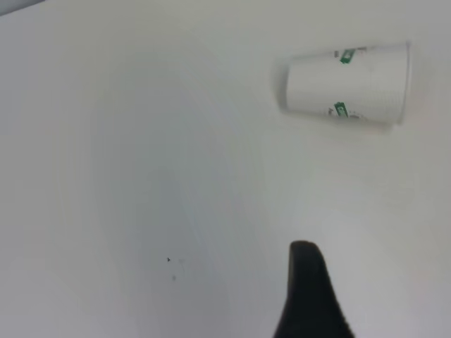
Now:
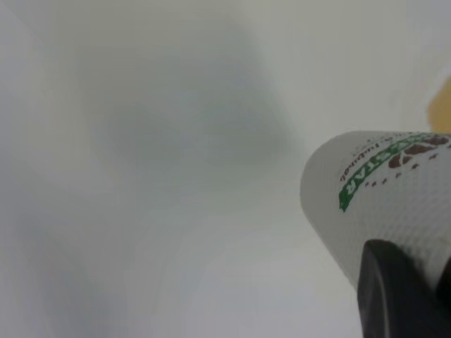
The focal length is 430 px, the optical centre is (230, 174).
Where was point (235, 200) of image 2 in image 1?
[308, 138]
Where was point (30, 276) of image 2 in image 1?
[162, 166]
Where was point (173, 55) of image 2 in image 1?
[280, 42]
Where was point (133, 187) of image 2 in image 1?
[239, 120]
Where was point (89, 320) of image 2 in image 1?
[192, 203]
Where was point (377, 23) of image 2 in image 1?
[423, 34]
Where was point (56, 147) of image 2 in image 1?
[196, 89]
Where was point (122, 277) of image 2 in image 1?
[221, 178]
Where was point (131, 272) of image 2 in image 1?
[227, 176]
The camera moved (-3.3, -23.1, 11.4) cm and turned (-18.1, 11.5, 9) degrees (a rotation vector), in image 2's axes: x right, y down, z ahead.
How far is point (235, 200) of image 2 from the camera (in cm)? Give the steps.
In image 1: (308, 138)
Lens distortion: small
With the camera's turn undone = (308, 138) rotated by (18.1, -11.5, -9) degrees = (205, -12)
Disparity in y = -12 − 200 = -212 px
Pixels from centre = -12 − 174 = -186 px
Depth = (focal length × move down − pixels from centre × move ahead) ÷ disparity = (430 × (-23.1) − (-186) × 11.4) ÷ (-212) = (-9933 − (-2120.4)) ÷ (-212) = -7812.6 ÷ (-212) = 36.9 cm
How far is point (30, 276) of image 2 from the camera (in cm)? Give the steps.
In image 1: (162, 166)
Lens distortion: small
With the camera's turn undone = (162, 166) rotated by (18.1, -11.5, -9) degrees = (50, 40)
Disparity in y = 40 − 276 = -236 px
Pixels from centre = 40 − 174 = -134 px
Depth = (focal length × move down − pixels from centre × move ahead) ÷ disparity = (430 × (-23.1) − (-134) × 11.4) ÷ (-236) = (-9933 − (-1527.6)) ÷ (-236) = -8405.4 ÷ (-236) = 35.6 cm
